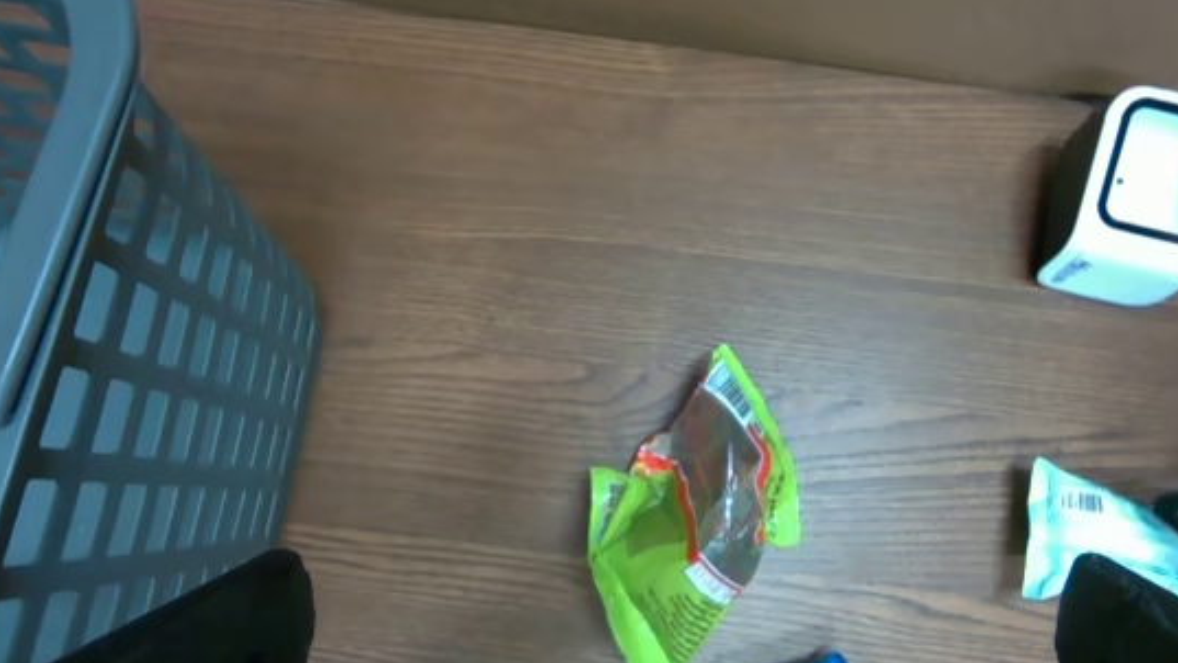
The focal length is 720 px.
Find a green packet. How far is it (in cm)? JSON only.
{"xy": [689, 512], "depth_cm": 40.7}
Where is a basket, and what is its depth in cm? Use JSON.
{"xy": [143, 308], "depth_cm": 26.9}
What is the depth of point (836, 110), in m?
0.542
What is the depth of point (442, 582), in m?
0.446
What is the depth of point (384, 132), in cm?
51.9
